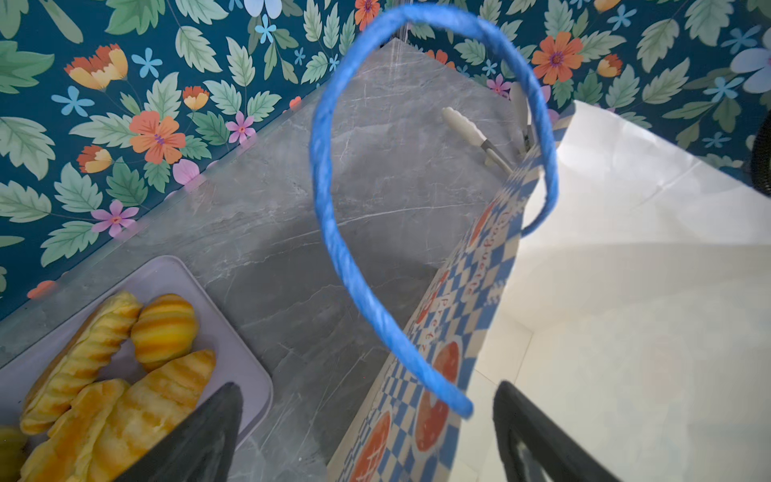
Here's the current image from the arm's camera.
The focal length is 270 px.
Operator: Determine whether the flat lilac tray at pixel (233, 333) is positioned to the right of the gripper in the frame. Yes or no?
Robot: No.
Operator: remaining fingertip advance to the flat lilac tray at pixel (233, 333)? No need to be exact. Answer in a sentence.
Robot: The flat lilac tray at pixel (233, 333) is 0.22 m ahead.
